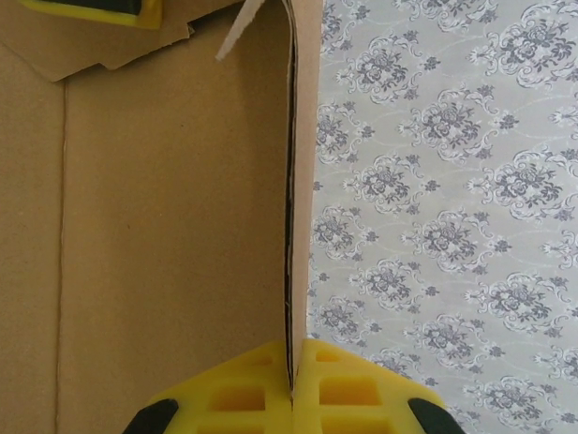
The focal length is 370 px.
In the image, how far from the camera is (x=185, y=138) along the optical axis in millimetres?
141

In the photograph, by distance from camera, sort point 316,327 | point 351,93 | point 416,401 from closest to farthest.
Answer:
point 416,401, point 351,93, point 316,327

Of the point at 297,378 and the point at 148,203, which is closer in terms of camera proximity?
the point at 297,378

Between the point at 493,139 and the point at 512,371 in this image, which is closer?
the point at 493,139

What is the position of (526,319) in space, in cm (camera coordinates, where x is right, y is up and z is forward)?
(23.4, -10.1, 35.7)

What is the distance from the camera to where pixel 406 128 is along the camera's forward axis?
369 millimetres

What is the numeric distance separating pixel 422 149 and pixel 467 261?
0.403 ft

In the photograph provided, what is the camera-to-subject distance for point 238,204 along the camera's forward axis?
129mm

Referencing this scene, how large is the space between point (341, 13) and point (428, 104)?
0.423 ft

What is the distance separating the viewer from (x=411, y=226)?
39.1 centimetres

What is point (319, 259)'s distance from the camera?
458 millimetres

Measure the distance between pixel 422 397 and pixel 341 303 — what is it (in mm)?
406

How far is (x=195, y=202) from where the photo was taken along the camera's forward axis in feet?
0.463

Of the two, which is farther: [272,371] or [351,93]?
[351,93]

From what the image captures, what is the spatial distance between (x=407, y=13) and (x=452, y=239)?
0.224m

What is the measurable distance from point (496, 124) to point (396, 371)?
0.302 metres

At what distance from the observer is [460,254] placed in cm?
37.4

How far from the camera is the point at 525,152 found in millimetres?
324

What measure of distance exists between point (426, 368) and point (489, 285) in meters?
0.130

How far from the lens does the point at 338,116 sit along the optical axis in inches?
15.78

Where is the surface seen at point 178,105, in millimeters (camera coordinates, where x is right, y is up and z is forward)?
(-43, 43, 141)

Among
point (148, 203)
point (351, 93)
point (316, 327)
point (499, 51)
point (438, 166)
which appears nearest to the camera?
point (148, 203)

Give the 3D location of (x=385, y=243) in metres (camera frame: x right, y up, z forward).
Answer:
(0.108, -0.029, 0.411)
